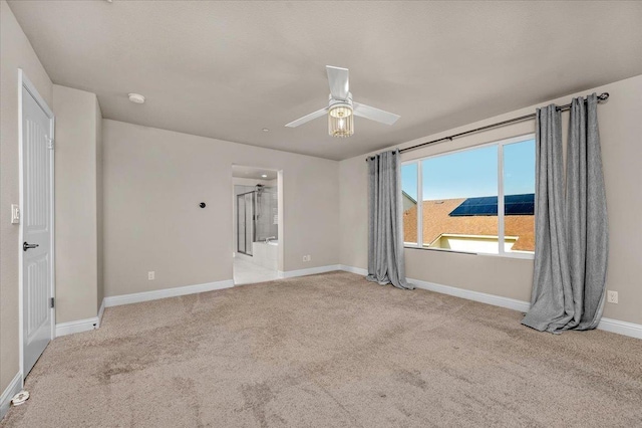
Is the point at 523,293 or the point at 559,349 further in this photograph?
the point at 523,293

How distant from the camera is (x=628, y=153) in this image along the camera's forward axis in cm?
262

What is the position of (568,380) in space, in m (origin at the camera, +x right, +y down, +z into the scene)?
(1.68, 1.13, 1.89)

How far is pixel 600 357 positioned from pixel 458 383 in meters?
1.32

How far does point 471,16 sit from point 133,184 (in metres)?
4.12

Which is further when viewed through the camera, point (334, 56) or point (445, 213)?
point (445, 213)

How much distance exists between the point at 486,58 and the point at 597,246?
2.12 m

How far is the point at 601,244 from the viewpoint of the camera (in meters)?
2.67

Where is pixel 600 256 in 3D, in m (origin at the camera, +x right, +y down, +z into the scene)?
(2.69, 0.41, 2.68)

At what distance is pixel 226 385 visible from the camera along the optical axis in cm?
185

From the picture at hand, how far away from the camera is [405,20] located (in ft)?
5.93

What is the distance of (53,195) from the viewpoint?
261 centimetres

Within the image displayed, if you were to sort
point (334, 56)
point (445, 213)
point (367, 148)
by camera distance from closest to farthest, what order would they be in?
point (334, 56), point (445, 213), point (367, 148)

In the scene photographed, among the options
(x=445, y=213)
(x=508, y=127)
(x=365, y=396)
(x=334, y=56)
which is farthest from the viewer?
(x=445, y=213)

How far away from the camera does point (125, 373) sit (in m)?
2.00

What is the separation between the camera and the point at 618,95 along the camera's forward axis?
8.73ft

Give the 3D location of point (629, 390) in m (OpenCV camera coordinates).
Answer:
(1.97, 1.13, 1.78)

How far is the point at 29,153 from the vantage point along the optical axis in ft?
6.82

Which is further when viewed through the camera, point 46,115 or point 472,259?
point 472,259

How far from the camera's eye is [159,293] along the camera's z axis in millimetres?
3900

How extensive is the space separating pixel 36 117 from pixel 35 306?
151cm

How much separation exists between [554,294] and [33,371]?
15.1 feet

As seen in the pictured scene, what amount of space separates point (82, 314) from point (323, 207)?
159 inches
